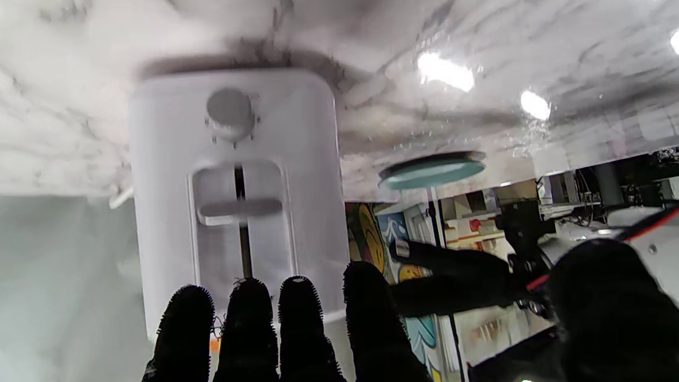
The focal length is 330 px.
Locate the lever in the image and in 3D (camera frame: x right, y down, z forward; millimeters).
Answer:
(238, 208), at (-57, 10, 184)

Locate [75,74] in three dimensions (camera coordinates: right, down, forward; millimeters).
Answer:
(-167, -74, 201)

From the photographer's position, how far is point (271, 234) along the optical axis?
0.19 m

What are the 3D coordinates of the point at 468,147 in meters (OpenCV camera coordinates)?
(0.193, -0.064, 0.518)

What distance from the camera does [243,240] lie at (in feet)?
0.61

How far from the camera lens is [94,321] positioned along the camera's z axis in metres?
0.69

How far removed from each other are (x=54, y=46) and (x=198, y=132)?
9.2 cm

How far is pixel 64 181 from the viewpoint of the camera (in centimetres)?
39.7

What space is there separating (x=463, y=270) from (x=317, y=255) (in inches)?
6.82

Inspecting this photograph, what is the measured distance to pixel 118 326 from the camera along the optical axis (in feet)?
2.35

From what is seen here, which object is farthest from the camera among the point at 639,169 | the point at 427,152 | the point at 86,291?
the point at 639,169

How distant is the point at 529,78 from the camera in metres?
0.31

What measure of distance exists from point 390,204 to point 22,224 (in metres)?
1.14

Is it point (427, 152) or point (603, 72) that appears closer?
point (603, 72)

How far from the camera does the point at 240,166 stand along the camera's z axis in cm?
19.2

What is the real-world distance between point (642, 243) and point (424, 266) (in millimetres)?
183

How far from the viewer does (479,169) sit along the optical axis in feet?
1.94

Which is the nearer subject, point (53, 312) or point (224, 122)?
point (224, 122)
